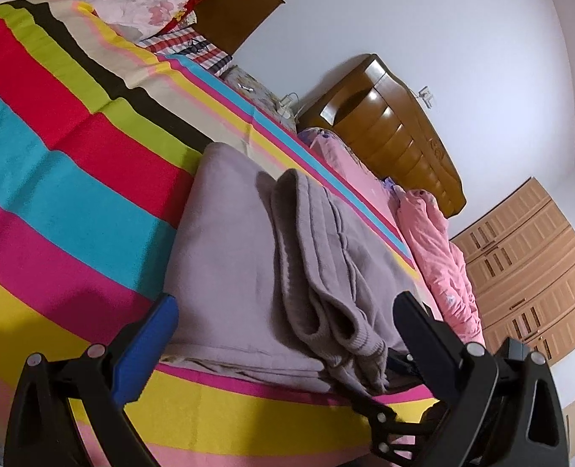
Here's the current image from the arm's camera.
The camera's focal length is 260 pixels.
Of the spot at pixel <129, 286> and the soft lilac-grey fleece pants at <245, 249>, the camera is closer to the spot at pixel <129, 286>.
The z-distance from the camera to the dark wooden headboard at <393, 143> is 167 centimeters.
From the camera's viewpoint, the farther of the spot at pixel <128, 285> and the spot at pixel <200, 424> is the spot at pixel <128, 285>.
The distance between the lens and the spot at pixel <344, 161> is 128 centimeters.
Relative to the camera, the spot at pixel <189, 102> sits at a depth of 31 centimeters.
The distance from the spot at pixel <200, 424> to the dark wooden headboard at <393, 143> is 190 centimeters.
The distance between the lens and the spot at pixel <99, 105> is 18 centimeters.
